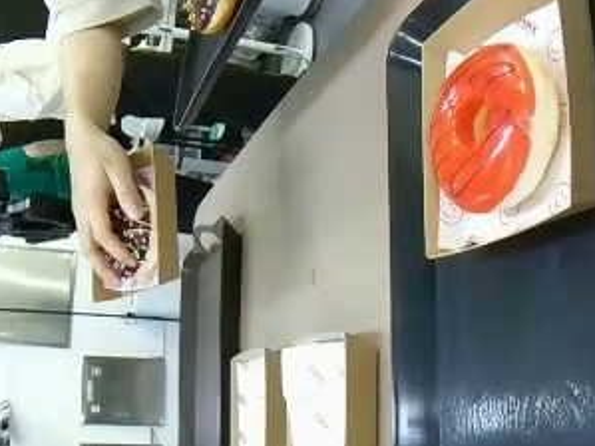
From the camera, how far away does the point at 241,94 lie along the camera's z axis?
2.70 meters

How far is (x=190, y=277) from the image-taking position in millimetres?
1183

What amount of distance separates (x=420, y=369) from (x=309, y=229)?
0.28 meters

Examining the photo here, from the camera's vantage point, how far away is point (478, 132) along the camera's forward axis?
38.3cm

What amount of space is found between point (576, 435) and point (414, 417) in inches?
5.53

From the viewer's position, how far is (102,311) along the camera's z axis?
164.49 inches

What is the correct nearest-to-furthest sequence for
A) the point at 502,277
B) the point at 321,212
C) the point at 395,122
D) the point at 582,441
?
the point at 582,441 → the point at 502,277 → the point at 395,122 → the point at 321,212

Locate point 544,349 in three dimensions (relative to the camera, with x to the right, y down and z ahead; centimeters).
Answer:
(12.7, 6.4, 35.3)

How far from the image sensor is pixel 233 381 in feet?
2.72

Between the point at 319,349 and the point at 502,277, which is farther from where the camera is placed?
the point at 319,349

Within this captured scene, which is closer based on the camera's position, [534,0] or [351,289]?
[534,0]

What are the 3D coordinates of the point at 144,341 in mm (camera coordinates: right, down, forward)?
(-921, 691, 4214)

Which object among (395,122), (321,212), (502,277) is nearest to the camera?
(502,277)

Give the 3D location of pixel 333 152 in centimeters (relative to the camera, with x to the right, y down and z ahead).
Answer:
(3.3, -6.6, 67.0)

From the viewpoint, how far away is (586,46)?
328mm

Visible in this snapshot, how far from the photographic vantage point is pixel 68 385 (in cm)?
401.9

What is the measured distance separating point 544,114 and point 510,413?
0.533 ft

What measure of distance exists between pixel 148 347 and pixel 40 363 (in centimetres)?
65.4

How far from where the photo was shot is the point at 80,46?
0.78 metres

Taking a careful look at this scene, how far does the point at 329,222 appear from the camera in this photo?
66.5 centimetres

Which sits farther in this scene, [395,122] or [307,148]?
[307,148]

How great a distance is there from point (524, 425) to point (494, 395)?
3.2 centimetres

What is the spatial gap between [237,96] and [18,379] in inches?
91.34
